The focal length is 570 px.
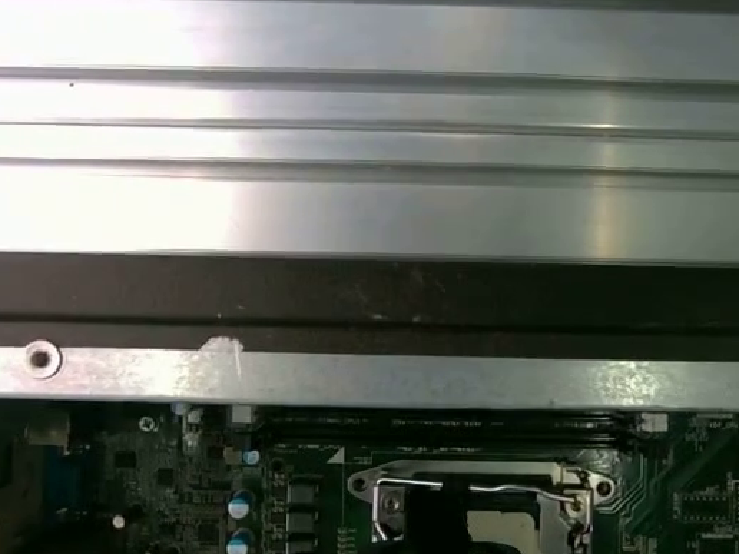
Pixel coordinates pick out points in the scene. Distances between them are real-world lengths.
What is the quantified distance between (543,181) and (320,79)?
10.9cm

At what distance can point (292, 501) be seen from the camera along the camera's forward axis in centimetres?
21.5

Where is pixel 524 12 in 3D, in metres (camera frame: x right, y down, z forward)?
(0.069, -0.117, 0.249)

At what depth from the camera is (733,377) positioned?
0.069m

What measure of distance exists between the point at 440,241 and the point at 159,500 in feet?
0.511

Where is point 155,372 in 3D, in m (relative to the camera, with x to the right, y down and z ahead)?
(-0.027, 0.012, 0.073)

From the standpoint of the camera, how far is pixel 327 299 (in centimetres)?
7.1

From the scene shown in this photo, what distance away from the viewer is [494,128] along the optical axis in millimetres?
250

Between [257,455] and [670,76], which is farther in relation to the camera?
[670,76]

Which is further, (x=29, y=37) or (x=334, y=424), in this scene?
(x=29, y=37)

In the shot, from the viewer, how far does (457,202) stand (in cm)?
25.2

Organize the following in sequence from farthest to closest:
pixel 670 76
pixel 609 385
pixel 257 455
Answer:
pixel 670 76, pixel 257 455, pixel 609 385

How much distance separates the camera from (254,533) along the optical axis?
219 millimetres

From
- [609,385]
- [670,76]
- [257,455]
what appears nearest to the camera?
[609,385]

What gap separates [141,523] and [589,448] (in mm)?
177

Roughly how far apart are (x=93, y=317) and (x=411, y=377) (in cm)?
4.1

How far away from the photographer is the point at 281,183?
0.841 ft

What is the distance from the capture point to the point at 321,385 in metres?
0.072

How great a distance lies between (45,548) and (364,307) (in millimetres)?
193

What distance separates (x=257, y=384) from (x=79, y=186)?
0.743 feet

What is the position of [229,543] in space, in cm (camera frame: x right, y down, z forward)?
(-5.2, 9.9, 21.0)

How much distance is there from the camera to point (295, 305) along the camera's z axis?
71mm

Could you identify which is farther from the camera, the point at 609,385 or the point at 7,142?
the point at 7,142
